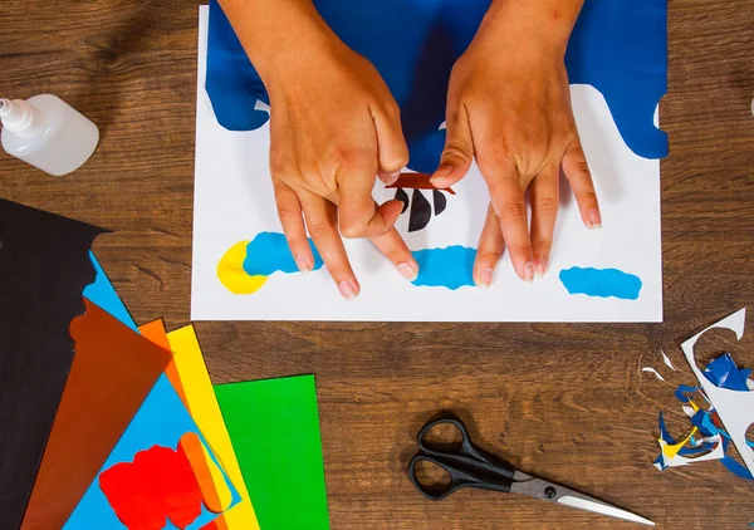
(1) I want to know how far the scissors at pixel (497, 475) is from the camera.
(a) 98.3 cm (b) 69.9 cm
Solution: b
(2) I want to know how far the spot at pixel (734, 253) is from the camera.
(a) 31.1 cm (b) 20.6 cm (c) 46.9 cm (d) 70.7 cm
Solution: d
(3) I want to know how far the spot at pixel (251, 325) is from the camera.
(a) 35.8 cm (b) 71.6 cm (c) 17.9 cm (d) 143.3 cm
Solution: b
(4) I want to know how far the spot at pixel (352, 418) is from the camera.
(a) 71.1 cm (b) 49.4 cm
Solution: a
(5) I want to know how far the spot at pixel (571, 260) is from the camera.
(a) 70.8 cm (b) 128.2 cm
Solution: a
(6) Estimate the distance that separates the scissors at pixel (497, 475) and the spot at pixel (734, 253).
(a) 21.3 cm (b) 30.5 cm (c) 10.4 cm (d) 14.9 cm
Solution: a
